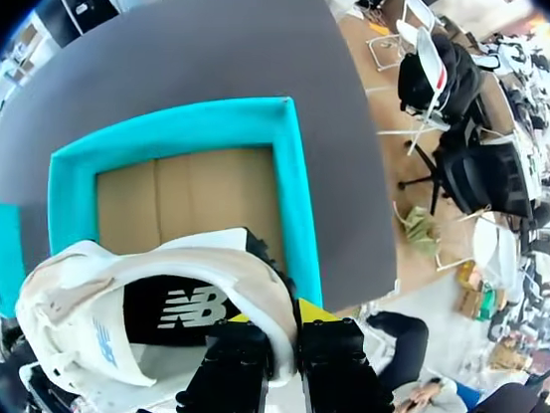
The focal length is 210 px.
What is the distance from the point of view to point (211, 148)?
339 mm

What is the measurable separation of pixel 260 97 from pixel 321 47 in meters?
0.241

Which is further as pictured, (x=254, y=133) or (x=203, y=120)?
(x=254, y=133)

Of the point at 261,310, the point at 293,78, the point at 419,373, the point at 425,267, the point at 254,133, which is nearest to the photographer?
the point at 261,310

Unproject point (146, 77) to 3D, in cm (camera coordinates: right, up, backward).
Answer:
(-29.0, 29.4, -34.1)

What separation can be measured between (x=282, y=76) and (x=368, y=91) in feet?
4.289

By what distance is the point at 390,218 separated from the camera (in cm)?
39.2

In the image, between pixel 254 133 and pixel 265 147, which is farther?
pixel 265 147

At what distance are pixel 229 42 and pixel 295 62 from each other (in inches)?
6.57

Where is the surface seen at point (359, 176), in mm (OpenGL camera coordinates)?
(165, 60, -388)

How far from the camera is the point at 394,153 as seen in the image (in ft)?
4.252

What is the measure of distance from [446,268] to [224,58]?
6.502 ft

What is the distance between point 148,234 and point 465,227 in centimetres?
225.1

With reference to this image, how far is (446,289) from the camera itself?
128.3 cm

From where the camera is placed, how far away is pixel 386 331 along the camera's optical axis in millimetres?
870

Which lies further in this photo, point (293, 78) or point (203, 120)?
point (293, 78)

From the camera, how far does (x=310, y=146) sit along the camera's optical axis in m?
0.378

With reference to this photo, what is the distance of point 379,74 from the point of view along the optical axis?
4.497 feet

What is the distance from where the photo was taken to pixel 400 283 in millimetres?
1222

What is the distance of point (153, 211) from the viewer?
32.1 centimetres

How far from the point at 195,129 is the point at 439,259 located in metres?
1.846

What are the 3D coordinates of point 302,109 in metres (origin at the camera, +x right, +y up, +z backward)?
(0.053, 0.191, -0.383)

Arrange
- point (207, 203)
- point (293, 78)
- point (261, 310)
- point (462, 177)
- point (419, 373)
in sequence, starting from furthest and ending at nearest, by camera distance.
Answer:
point (462, 177) → point (419, 373) → point (293, 78) → point (207, 203) → point (261, 310)
